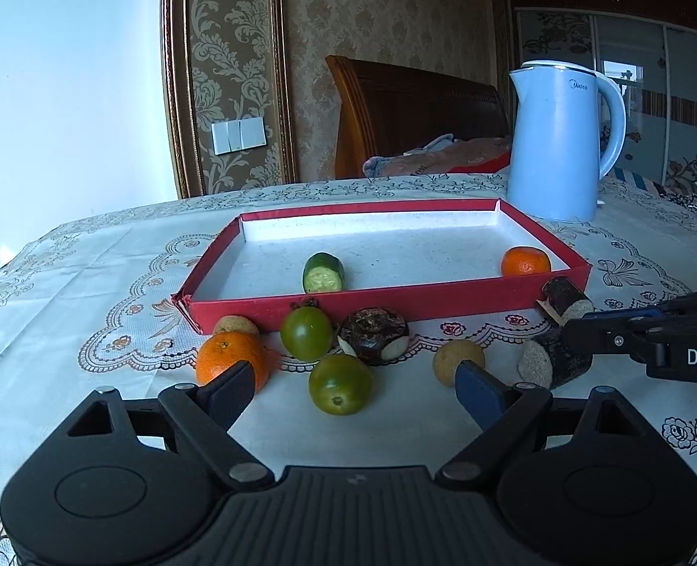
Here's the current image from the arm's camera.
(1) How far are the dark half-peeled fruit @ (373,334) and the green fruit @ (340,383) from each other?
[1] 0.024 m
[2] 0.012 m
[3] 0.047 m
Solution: [3] 0.047 m
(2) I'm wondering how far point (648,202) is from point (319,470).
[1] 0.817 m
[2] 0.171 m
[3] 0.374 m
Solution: [1] 0.817 m
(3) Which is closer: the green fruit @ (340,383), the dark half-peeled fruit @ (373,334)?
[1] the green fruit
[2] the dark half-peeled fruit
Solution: [1] the green fruit
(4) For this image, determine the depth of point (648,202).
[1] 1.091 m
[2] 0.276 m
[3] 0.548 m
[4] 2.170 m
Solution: [3] 0.548 m
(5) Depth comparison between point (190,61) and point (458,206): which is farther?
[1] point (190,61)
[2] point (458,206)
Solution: [1] point (190,61)
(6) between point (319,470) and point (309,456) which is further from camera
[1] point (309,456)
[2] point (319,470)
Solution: [1] point (309,456)
